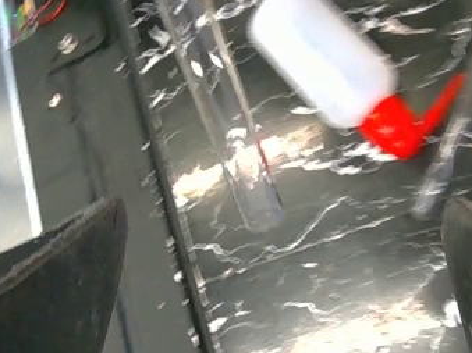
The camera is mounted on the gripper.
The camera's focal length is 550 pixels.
Of right or left, which half of the picture contains the red cap at pixel x=390, y=125?
1) left 2) right
Answer:
2) right
If the gripper pushed the red cap at pixel x=390, y=125 sideways away from itself, which way would the red cap at pixel x=390, y=125 slide, right or left, from the camera's view?
1) right 2) left
Answer:
1) right
One statement says the translucent white squeeze bottle at pixel x=344, y=77 is right of the image centre; another says it is left. Which should be accepted, the second or the first?
1) the first 2) the second
Answer:
1) the first
